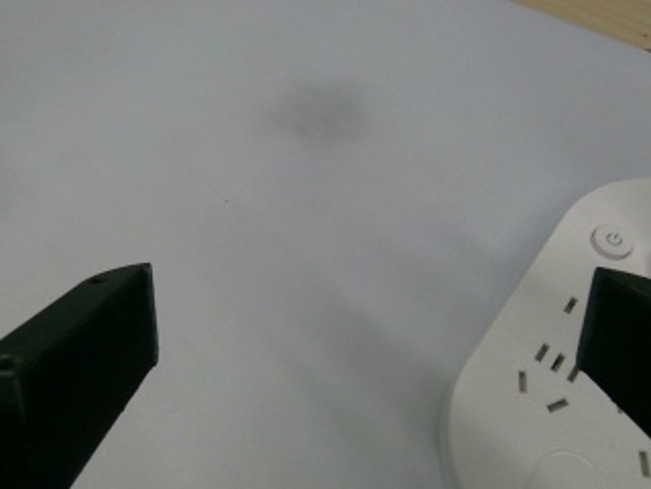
In the actual world, point column 483, row 210 is how far from the power button at column 613, row 243, in centimeters?

The distance of point column 483, row 210 from the power button at column 613, row 243 is about 6.3 centimeters.

Please tell me the depth of point column 149, row 221 as seen from the camera. In centimeters, please.

The distance between the lens and point column 149, row 221 is 25.7 centimeters.

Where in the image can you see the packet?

There isn't a packet in this view.

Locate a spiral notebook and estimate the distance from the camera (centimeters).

This photo doesn't show any spiral notebook.

Guess how far point column 434, row 188 is from the lens. In centimeters, please.

The picture puts point column 434, row 188 at a depth of 24.5 centimeters.

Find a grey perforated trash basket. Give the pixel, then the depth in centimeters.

This photo doesn't show any grey perforated trash basket.

